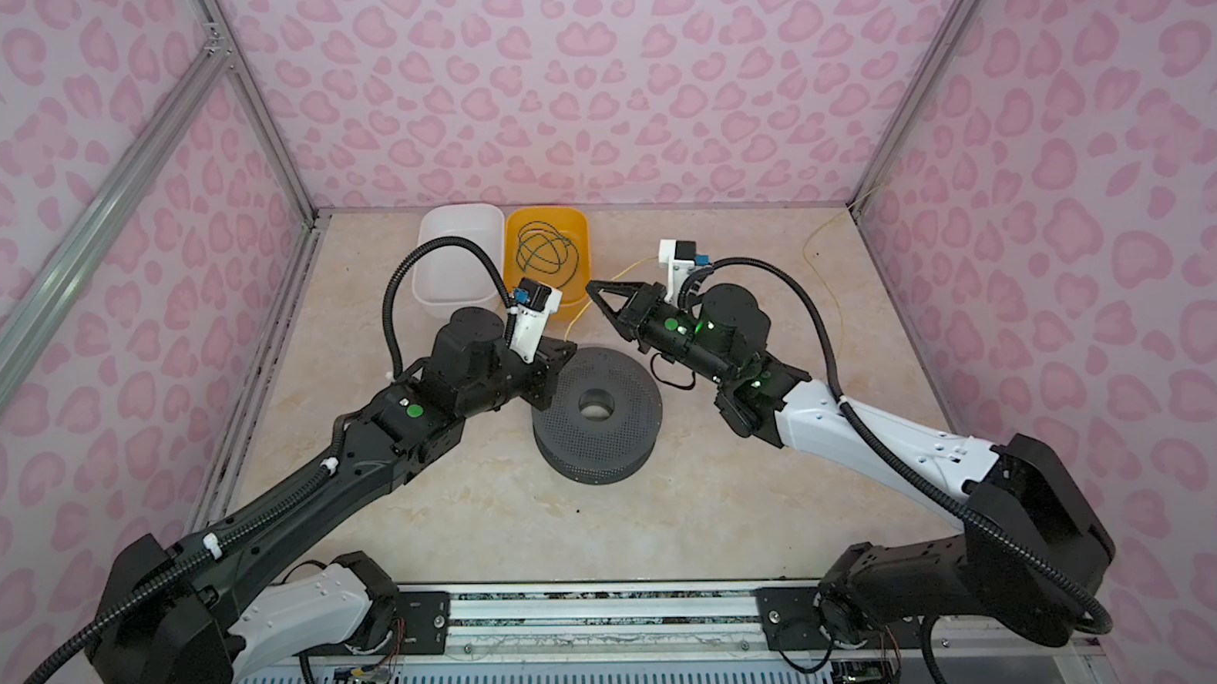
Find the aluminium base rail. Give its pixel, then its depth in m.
(568, 637), 0.741 m
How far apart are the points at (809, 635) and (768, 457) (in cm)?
23.6
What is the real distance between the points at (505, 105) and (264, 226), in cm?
52.6
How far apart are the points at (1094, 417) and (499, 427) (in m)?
0.805
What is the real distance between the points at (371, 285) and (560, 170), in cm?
44.3
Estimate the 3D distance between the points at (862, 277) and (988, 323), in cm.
23.6
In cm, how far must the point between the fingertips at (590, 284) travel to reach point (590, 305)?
3.0
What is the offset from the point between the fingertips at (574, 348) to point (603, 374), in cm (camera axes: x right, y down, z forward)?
5.2, 6.5, 15.2
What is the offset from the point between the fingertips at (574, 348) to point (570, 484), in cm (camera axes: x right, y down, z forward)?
-0.2, 22.0, 10.3
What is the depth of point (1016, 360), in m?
0.865
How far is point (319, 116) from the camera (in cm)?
108.5
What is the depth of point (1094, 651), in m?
0.735
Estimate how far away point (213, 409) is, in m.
0.948
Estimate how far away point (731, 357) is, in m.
0.612
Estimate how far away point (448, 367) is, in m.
0.572
